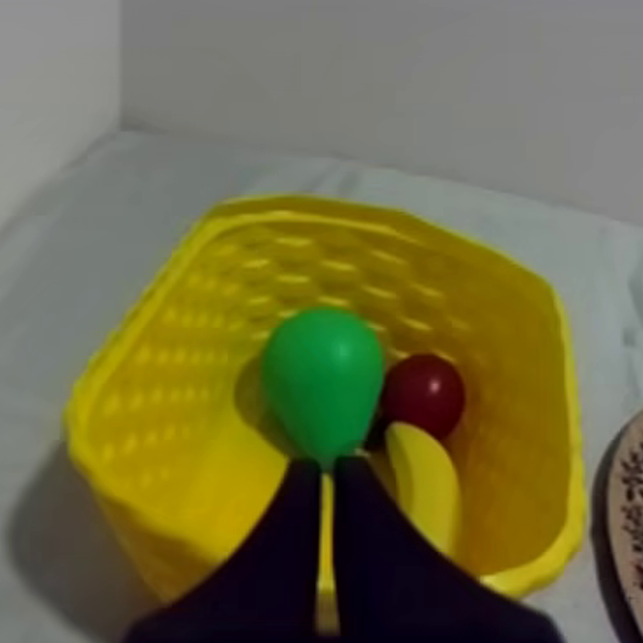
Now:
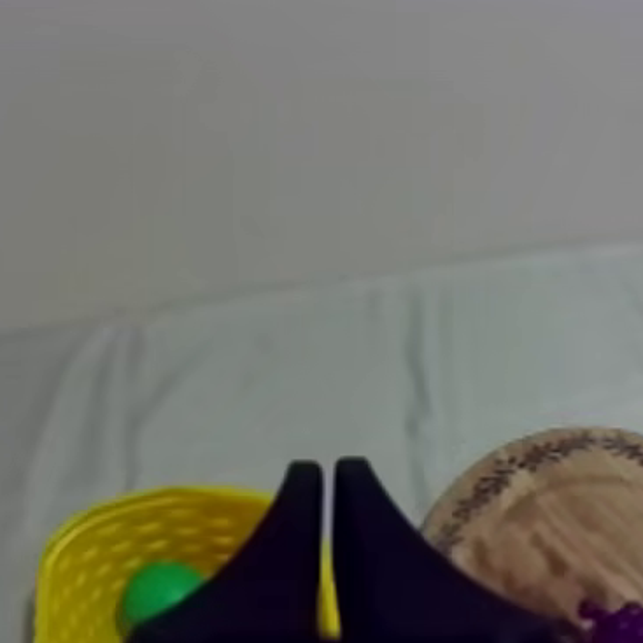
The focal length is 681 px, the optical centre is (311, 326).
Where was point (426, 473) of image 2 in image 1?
[635, 379]
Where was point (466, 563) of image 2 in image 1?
out of view
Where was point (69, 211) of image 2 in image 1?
[330, 26]
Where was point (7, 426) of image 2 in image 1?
[178, 200]
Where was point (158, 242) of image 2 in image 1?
[408, 91]
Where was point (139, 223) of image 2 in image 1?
[396, 63]
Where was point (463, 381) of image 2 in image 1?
out of view
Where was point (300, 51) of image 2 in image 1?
out of view
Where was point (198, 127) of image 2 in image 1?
out of view
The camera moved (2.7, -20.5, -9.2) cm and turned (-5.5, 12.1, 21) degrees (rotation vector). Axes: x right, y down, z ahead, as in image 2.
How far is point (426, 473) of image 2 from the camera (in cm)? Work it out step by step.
Match in image 1: (635, 379)
Lens distortion: too large to triangulate
Depth: about 58.3 cm
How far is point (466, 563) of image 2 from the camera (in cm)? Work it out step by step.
Match in image 1: out of view, so can't triangulate
Depth: about 50.7 cm
